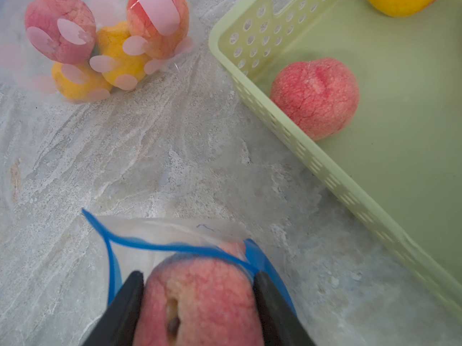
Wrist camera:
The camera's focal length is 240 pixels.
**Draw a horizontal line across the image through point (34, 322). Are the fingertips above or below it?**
The fingertips appear above point (34, 322) in the image.

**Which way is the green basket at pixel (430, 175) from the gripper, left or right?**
Hmm, right.

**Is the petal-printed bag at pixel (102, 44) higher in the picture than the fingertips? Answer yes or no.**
Yes.

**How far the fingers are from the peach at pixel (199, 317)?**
Something like 1.5 cm.

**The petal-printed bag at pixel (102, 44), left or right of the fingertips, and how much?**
Roughly 9.4 cm left.

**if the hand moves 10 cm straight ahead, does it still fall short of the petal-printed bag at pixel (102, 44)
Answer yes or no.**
yes

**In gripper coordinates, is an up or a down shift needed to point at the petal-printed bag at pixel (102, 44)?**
Shift up.

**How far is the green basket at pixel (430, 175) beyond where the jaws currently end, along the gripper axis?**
Around 10.3 cm forward.

